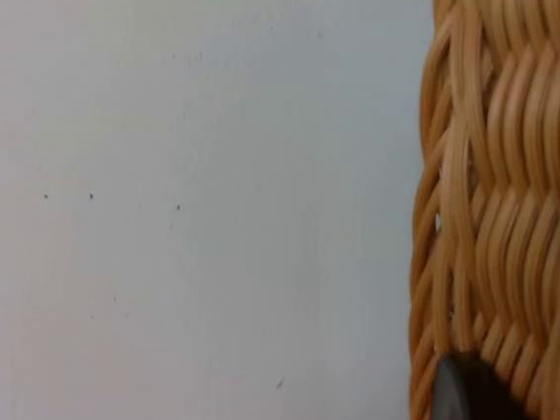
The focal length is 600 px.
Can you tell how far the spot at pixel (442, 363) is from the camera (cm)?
approximately 11.2 cm
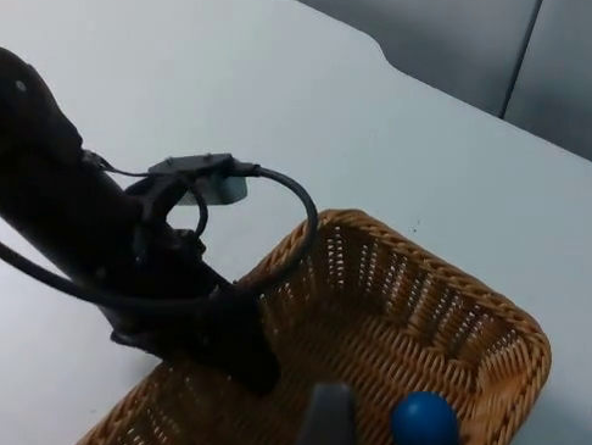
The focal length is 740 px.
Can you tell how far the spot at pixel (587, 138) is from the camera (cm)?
approximately 76.0 cm
